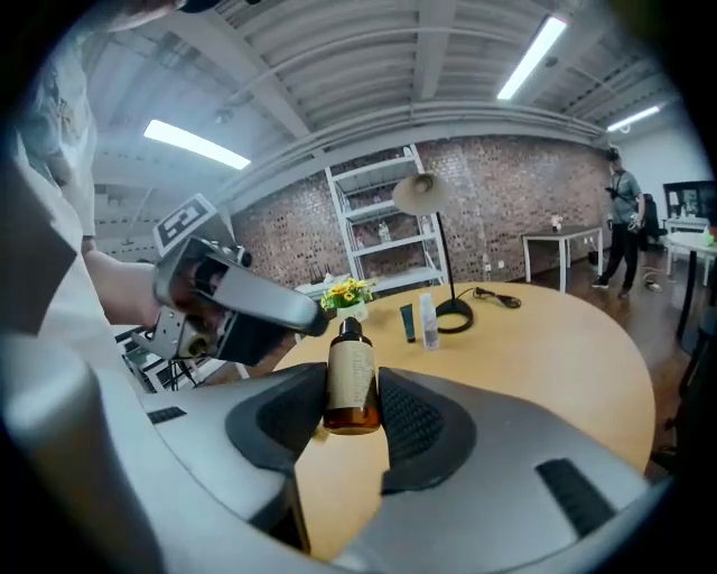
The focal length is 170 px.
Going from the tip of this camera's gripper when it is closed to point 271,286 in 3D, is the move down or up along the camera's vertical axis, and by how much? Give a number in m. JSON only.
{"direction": "up", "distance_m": 0.049}

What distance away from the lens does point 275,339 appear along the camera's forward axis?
152 mm

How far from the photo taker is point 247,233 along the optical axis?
2.783m

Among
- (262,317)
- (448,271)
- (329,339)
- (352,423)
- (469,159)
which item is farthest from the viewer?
(469,159)

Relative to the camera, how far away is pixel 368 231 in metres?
2.368

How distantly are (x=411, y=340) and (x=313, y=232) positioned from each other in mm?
2438

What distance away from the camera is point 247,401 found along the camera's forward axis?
0.056m

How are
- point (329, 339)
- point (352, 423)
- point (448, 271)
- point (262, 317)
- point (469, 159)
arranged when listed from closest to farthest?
1. point (352, 423)
2. point (262, 317)
3. point (448, 271)
4. point (329, 339)
5. point (469, 159)

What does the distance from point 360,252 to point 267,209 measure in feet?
6.580

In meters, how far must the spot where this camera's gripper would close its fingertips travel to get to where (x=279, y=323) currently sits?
0.052

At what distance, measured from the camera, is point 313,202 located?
2462 mm

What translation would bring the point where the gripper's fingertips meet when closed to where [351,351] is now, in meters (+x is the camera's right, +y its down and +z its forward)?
(0.005, -0.007, -0.002)

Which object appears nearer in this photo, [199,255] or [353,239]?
[199,255]

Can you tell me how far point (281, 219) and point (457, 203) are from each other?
2741mm

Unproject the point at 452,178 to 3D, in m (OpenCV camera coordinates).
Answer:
(1.403, -1.470, 2.009)

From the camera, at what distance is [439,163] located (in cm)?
199.8

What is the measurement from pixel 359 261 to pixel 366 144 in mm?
1794

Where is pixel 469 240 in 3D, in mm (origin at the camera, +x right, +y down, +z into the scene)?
(1668, -587, 2125)

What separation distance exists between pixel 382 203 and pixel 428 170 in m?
1.165

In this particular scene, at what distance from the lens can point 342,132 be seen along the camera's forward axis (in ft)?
5.885

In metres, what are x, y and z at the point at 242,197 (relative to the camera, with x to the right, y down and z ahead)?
(-2.089, -1.557, 2.634)

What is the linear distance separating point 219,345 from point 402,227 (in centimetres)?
243.3

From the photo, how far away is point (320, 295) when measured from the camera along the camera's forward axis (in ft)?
6.217

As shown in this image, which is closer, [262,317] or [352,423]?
[352,423]

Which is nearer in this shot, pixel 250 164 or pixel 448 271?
pixel 448 271

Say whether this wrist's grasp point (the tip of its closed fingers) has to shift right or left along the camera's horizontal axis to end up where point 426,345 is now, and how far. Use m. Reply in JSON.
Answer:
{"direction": "right", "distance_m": 0.193}

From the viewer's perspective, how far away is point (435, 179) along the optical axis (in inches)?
15.07
